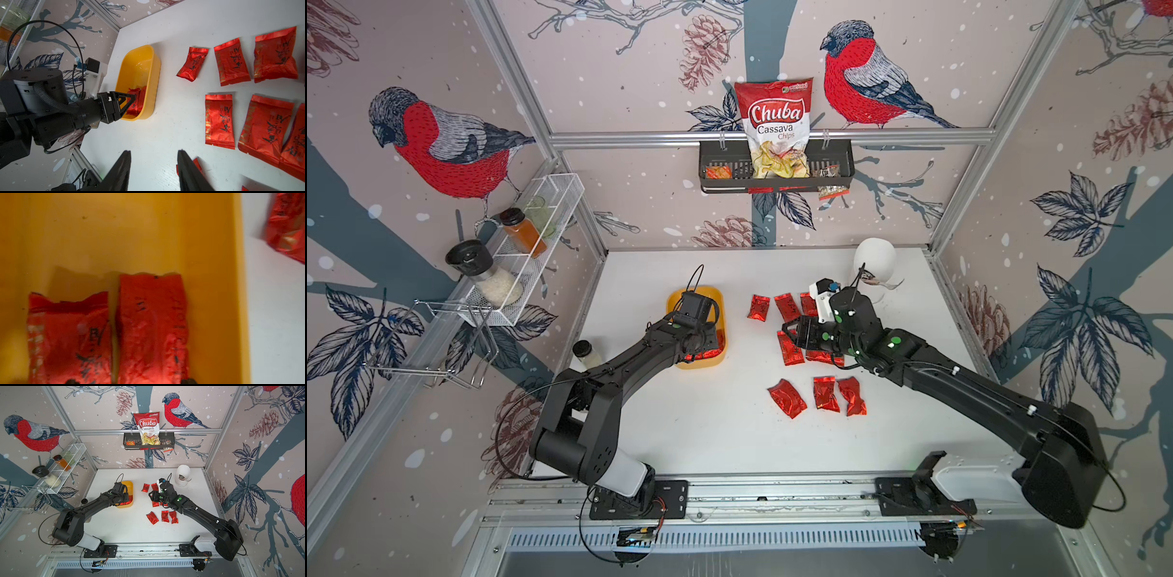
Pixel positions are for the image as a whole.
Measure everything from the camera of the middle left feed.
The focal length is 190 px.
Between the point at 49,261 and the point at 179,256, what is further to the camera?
the point at 179,256

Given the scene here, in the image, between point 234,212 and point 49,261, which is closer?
point 234,212

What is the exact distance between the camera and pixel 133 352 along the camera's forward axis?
0.139m

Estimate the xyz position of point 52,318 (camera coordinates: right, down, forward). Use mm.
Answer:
(-68, 19, 125)

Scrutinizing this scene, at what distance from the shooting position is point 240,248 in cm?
11.8

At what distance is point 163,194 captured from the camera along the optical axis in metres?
0.173

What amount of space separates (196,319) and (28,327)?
0.121 meters

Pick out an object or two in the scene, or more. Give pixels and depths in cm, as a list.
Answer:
- storage box [97, 212]: 15.9 cm

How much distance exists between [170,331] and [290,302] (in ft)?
0.434

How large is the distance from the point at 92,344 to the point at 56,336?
0.024 metres

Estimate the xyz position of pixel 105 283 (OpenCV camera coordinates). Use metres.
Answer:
(-0.040, -0.004, 0.159)

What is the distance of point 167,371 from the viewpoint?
14.1 centimetres

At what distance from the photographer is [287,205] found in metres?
0.193

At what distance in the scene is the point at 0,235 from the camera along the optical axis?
0.428ft

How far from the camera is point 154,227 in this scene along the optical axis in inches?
6.69

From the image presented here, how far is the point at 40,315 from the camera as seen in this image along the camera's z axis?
12.6 cm

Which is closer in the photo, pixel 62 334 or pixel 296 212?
pixel 62 334

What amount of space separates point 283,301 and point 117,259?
16.2 centimetres
